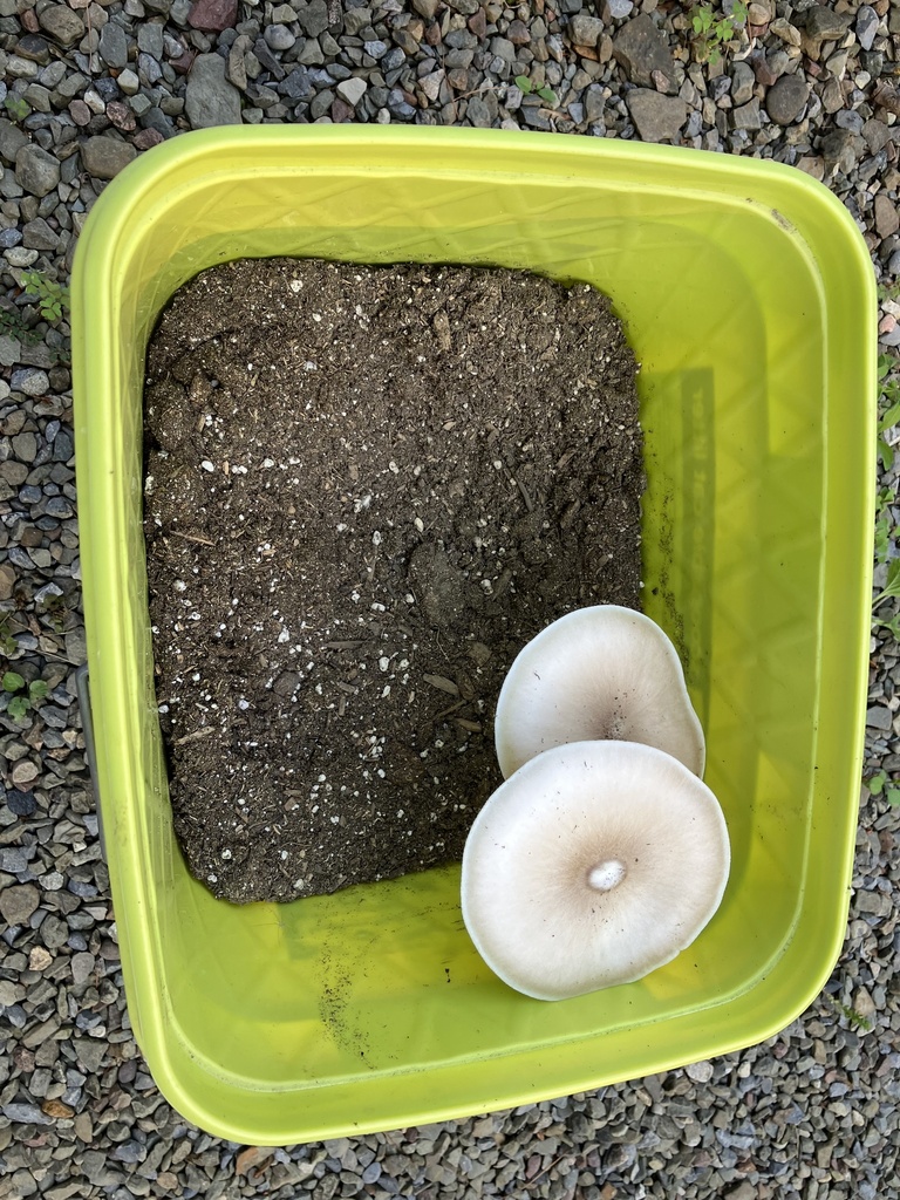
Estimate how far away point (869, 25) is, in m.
0.447
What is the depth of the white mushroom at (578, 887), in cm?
34.3
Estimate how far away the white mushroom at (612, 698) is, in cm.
36.4
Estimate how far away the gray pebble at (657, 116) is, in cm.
43.7
